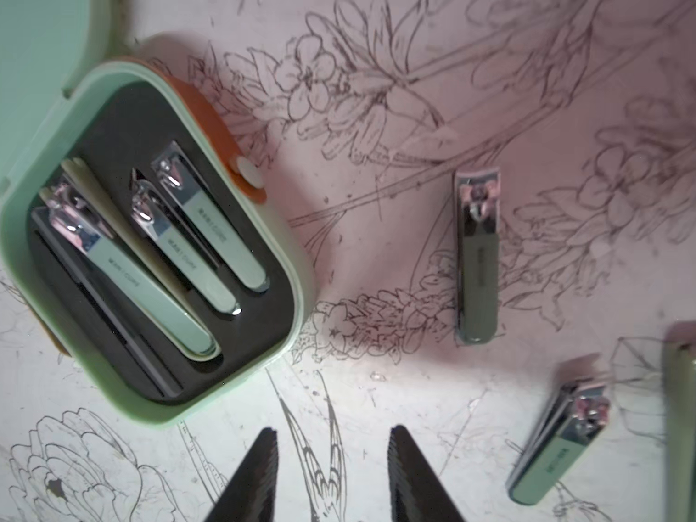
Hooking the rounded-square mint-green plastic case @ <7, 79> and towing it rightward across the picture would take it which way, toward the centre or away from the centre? toward the centre
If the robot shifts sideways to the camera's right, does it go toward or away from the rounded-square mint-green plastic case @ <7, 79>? away from
